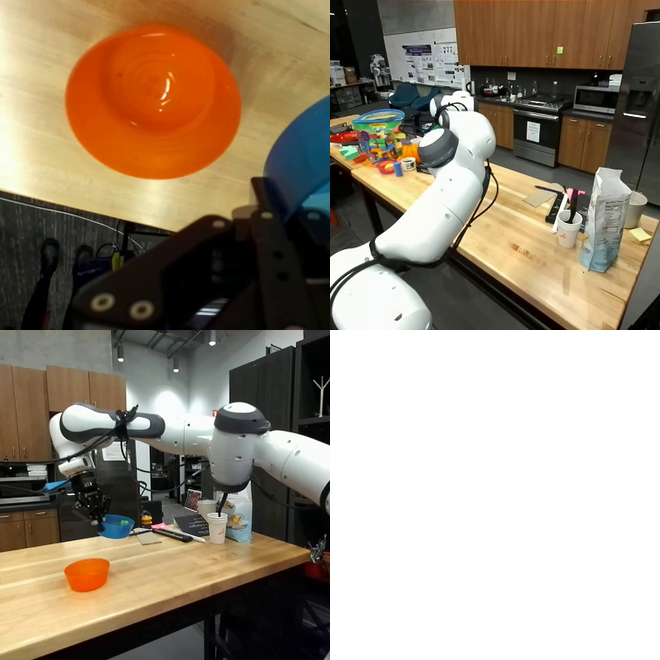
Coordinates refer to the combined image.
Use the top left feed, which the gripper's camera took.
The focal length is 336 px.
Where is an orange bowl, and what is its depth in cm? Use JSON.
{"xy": [154, 151], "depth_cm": 29.1}
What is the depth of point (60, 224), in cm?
202.4
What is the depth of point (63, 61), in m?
0.253
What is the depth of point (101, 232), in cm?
210.0
